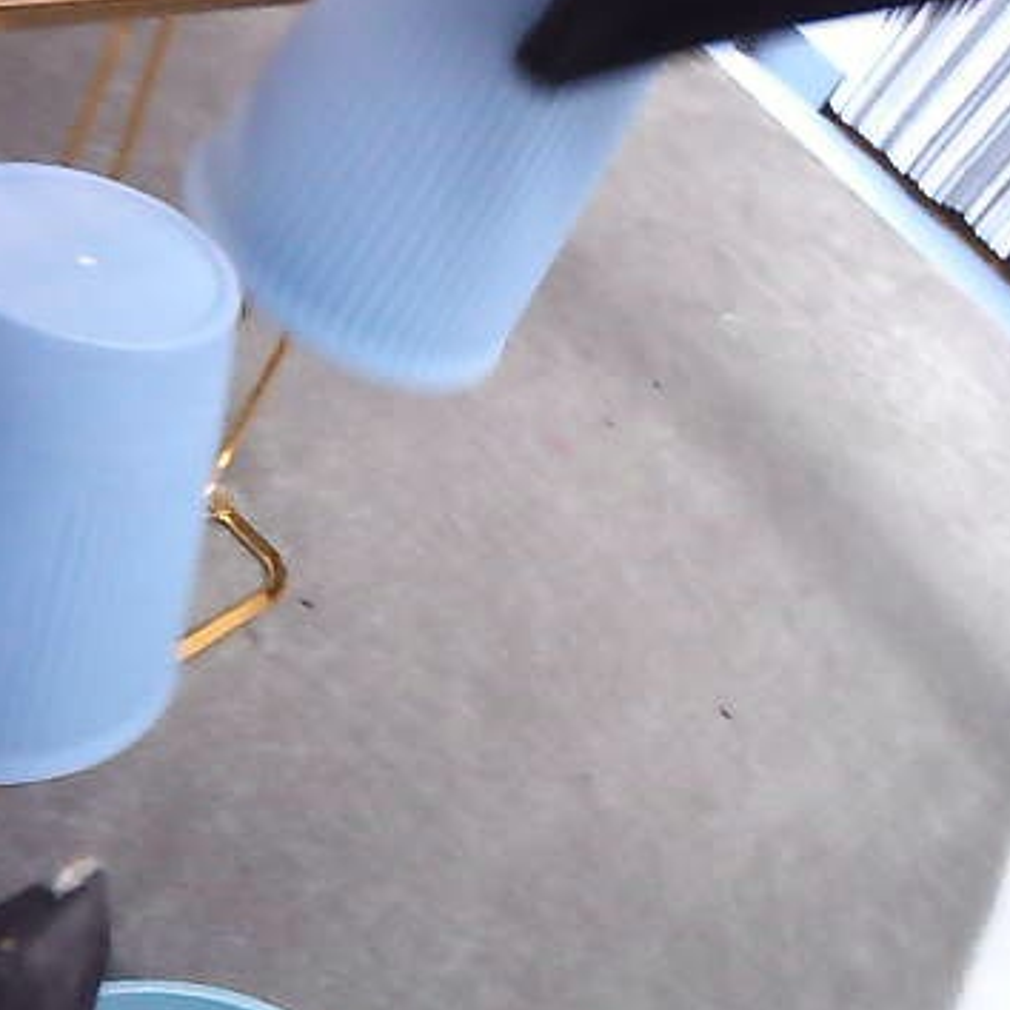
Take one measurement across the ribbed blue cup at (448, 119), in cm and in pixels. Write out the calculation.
True size ~ 5.2 cm
Endpoints: (291, 30), (586, 197)
Size in pixels = sqrt((586 - 291)**2 + (197 - 30)**2) = 339 px
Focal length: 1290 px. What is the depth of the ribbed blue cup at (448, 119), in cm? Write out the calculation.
Distance from the camera = focal length * true size / size in pixels = 1290 * 5.2 / 339 = 19.8 cm
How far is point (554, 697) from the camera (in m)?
0.447
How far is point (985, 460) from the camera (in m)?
0.752
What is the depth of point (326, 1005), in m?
0.334
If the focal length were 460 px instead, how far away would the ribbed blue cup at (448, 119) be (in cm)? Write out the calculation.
Distance from the camera = focal length * true size / size in pixels = 460 * 5.2 / 339 = 7.1 cm
